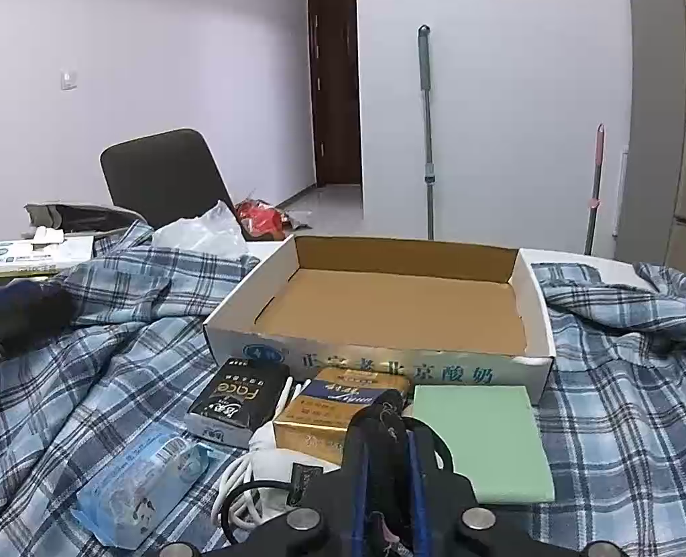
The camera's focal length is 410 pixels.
**The open cardboard box @ x=383, y=354: more than 10 cm from the lens or not? Return a boolean.**
True

**Estimate the distance from the camera to the plaid cloth @ x=684, y=421. Measure in cm.**
19.5 cm

**Between the gold pack @ x=330, y=414 and the surface at x=402, y=36, which is nearer the lens?**
The gold pack @ x=330, y=414

**If I'm looking through this camera, how far away is the black tissue pack @ x=239, y=398 (cm)?**
24.2 cm

**Camera distance of the blue wipes pack @ x=141, y=485 (cm)?**
17.4 cm

